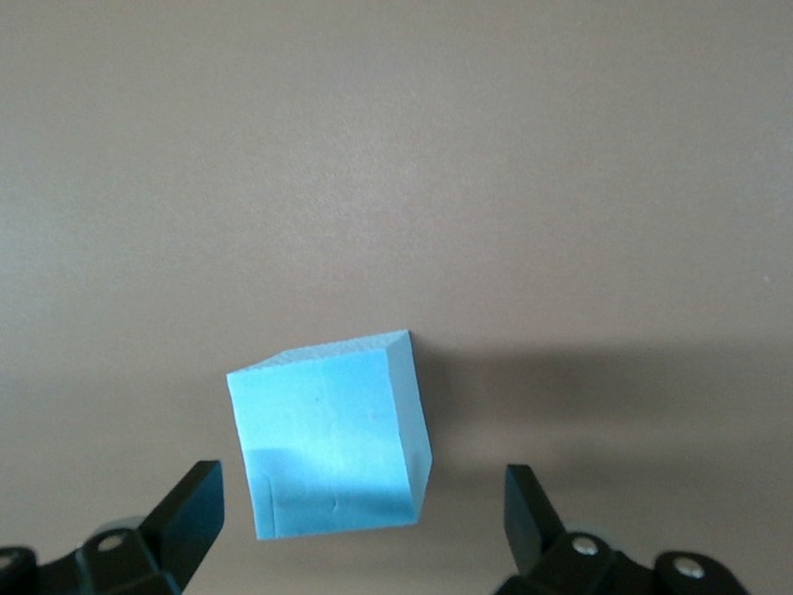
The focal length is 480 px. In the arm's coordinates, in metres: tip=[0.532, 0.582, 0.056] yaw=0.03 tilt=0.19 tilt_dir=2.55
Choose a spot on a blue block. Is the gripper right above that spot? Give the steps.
Blue block: pixel (328, 435)
Spot straight below the gripper: (368, 474)
Error right in the picture ≈ -0.009 m
Error up in the picture ≈ 0.017 m
Picture right, in the arm's axes = (cos(yaw), sin(yaw)) = (cos(0.03), sin(0.03)) = (1.000, 0.030)
Picture up, in the arm's axes = (-sin(yaw), cos(yaw)) = (-0.030, 1.000)
Move = error right · picture right + error up · picture up = -0.009 · (1.000, 0.030) + 0.017 · (-0.030, 1.000) = (-0.010, 0.017) m
Goal = tip + move = (0.532, 0.582) + (-0.010, 0.017) = (0.522, 0.599) m
Length of the move = √((-0.010)² + 0.017²) = 0.01972 m
Lined up (within 0.02 m)? 0.01972 < 0.02, so yes
